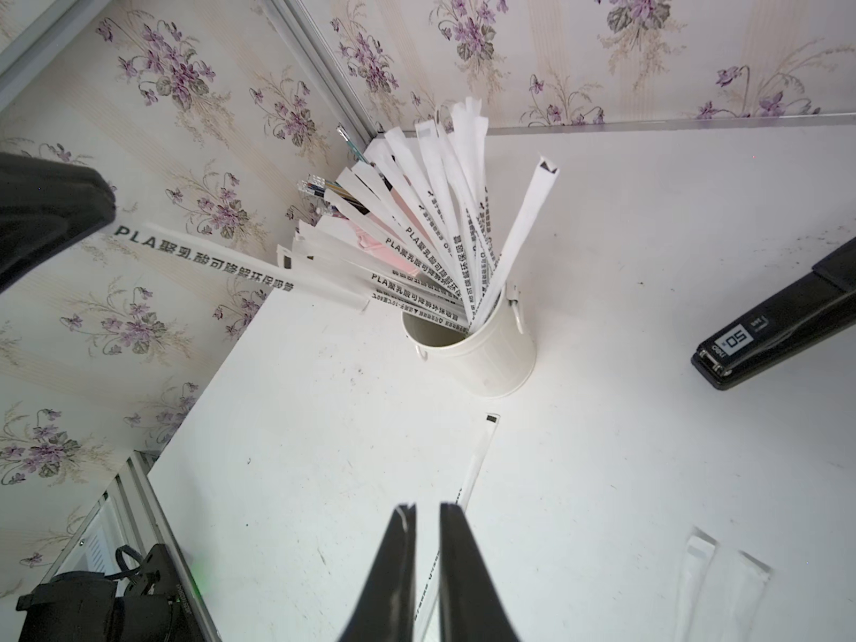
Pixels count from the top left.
Must the jaws be moved left so they line up with the storage container @ (486,355)?
no

how far till the fingertips are even with the storage container @ (486,355)
Tell me briefly.
Around 0.191 m forward.

